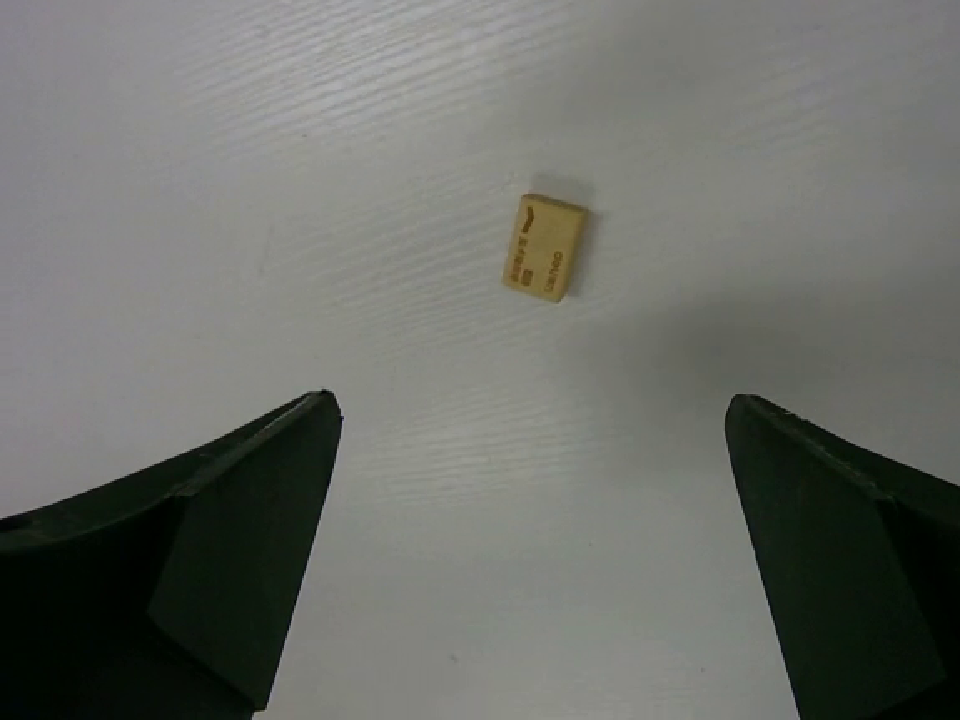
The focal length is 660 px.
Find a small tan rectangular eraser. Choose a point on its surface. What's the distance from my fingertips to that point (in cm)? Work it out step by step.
Where the fingertips would meet: at (528, 408), depth ≈ 14.9 cm
Small tan rectangular eraser: at (546, 234), depth ≈ 21.9 cm
Ahead = object depth - fingertip depth = 21.9 - 14.9 = 7.0 cm
Right of the fingertips ≈ 0.6 cm
Down from the fingertips ≈ -4.8 cm
Distance = √(ahead² + right² + down²) = √(7.0² + 0.6² + (-4.8)²) = 8.5 cm
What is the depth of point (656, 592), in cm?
26.4
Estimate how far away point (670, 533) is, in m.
0.254
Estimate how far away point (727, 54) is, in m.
0.199
